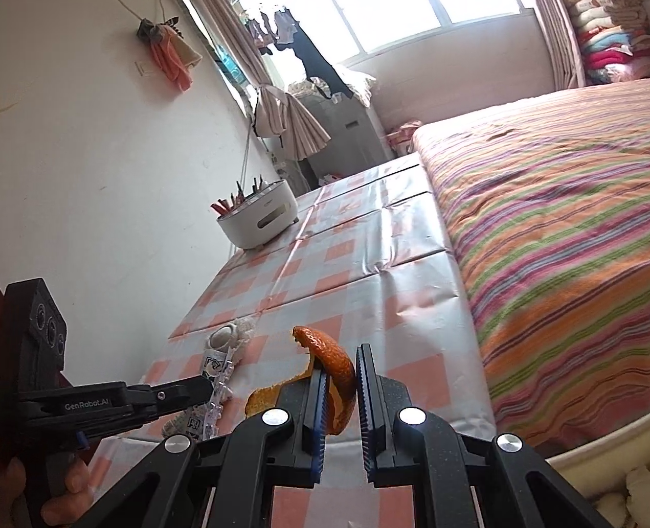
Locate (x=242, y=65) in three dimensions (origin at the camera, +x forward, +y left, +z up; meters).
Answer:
(1.522, 0.491, 1.161)

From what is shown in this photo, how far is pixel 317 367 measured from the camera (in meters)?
0.11

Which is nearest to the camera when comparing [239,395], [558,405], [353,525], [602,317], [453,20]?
[353,525]

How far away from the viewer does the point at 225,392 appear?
34.0 centimetres

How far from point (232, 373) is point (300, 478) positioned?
0.34 m

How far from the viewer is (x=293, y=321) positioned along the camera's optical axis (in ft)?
1.40

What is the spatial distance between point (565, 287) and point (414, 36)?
2.65 metres

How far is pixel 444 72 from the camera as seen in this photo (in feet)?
6.90

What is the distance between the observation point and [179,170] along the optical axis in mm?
1055

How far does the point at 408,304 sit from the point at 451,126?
1042mm

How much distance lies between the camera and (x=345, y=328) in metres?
0.36

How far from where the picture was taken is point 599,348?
0.21 meters

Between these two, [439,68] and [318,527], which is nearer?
[318,527]

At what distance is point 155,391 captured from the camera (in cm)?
17.6

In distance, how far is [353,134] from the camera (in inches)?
80.15

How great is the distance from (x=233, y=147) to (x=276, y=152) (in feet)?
1.47

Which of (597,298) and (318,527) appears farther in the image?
(597,298)

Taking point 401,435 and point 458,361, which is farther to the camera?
point 458,361

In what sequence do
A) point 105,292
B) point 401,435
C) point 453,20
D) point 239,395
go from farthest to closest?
1. point 453,20
2. point 105,292
3. point 239,395
4. point 401,435

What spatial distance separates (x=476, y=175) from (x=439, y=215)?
0.517ft

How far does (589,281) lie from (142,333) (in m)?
0.94

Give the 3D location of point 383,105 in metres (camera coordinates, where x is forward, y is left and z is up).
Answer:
(2.367, -0.471, 1.340)

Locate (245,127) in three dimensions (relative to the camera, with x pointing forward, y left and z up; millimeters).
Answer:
(1573, 442, 750)
